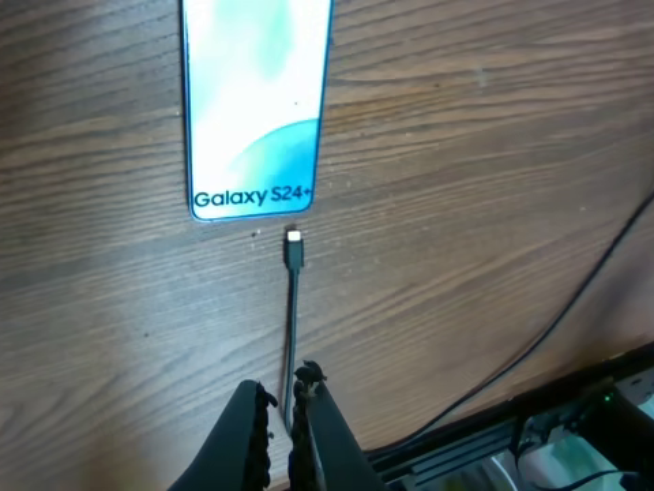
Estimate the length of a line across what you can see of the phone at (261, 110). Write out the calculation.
Physical span ≈ 7.6 cm
Endpoints: (185, 110), (322, 110)
Span in the image = 322 - 185 = 137 px
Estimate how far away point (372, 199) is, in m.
0.295
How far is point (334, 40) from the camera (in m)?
0.237
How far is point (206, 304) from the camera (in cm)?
29.2
